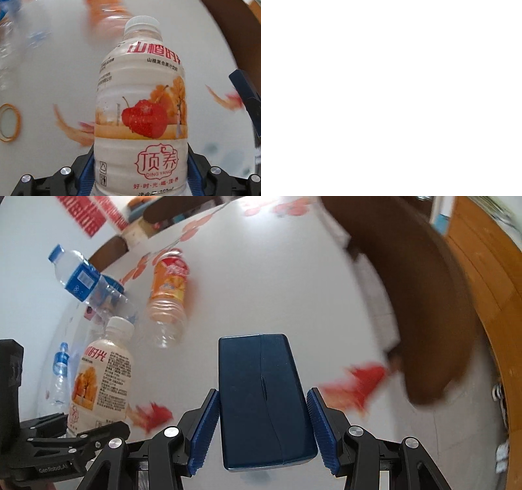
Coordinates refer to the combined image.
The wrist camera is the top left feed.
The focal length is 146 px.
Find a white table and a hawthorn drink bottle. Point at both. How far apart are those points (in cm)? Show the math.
White table: pixel (51, 74), depth ≈ 17.6 cm
Hawthorn drink bottle: pixel (140, 111), depth ≈ 7.7 cm
Gap across the image ≈ 13.8 cm
Depth gap = 17.6 − 7.7 = 9.9 cm
Total distance = √(gap across the image² + depth gap²) = √(13.8² + 9.9²) = 17.0 cm
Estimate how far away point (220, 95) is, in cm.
23.3
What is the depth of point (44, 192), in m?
0.061
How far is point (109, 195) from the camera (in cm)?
7.5
